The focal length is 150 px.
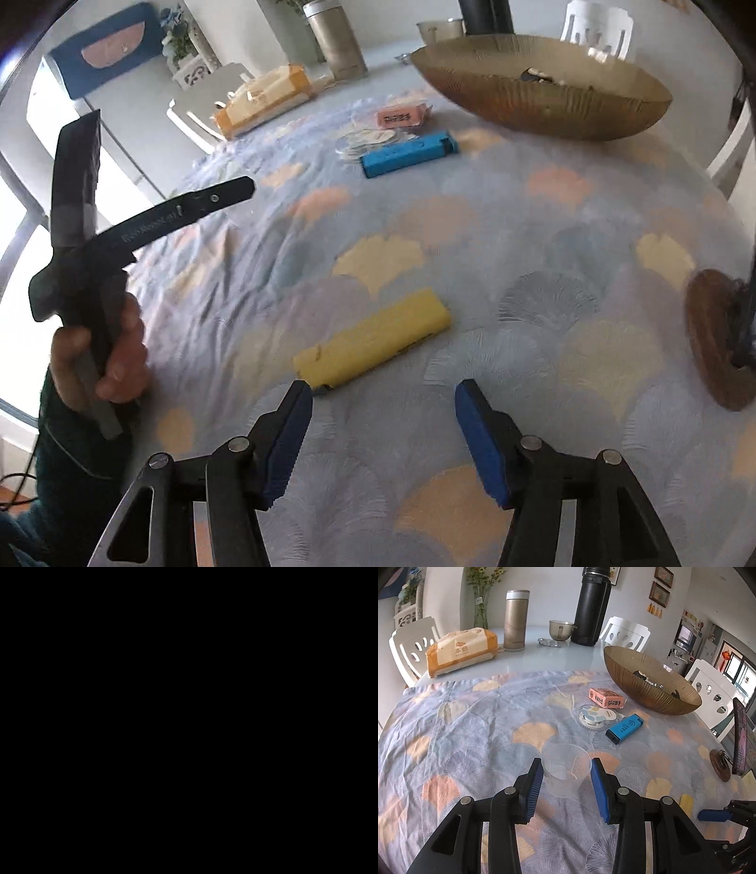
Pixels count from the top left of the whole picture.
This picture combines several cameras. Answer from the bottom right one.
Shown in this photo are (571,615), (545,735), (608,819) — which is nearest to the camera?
(608,819)

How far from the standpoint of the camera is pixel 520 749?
0.17 m

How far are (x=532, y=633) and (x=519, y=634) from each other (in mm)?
309

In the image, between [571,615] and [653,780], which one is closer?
[653,780]

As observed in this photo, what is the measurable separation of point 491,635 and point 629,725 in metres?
0.37

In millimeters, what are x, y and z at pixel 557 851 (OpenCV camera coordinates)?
(-8, 116, 97)

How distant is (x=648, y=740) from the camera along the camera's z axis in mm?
223

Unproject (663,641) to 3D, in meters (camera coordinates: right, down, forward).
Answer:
(1.026, -0.838, 1.208)

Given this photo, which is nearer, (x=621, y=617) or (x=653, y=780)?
(x=653, y=780)

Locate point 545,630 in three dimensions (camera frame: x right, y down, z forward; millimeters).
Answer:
(-118, -486, 715)

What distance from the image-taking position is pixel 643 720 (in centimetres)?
26.2

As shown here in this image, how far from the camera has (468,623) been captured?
587 mm

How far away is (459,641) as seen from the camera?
264mm

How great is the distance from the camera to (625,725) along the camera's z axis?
22.2cm

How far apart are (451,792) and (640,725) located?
281 millimetres

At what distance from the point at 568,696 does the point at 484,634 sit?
11.22 inches

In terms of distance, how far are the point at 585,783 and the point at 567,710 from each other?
0.400ft

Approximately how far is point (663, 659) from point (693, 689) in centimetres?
147.4

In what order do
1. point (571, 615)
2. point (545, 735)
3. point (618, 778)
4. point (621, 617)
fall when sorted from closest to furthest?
point (618, 778), point (545, 735), point (571, 615), point (621, 617)

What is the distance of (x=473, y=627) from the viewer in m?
0.64

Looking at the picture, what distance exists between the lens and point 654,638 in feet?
3.81

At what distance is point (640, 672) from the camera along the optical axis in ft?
1.14

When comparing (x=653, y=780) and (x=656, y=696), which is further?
(x=656, y=696)
